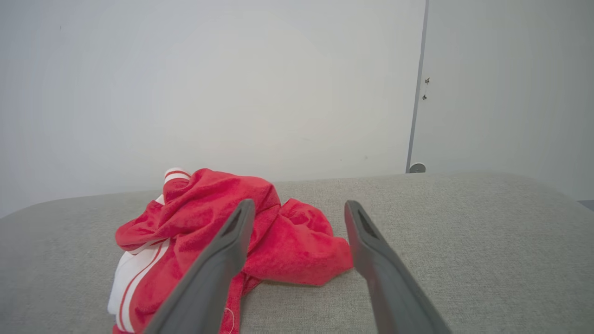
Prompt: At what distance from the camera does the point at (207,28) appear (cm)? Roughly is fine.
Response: It's about 48 cm away.

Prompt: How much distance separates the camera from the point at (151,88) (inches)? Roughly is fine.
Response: Close to 21 in.

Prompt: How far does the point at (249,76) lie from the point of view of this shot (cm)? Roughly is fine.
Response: Its depth is about 51 cm.

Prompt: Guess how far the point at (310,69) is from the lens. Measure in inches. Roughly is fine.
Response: That's 19 in.

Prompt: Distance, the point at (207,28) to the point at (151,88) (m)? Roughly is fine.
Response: ~0.20 m

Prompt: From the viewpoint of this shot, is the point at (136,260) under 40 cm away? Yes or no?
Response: yes

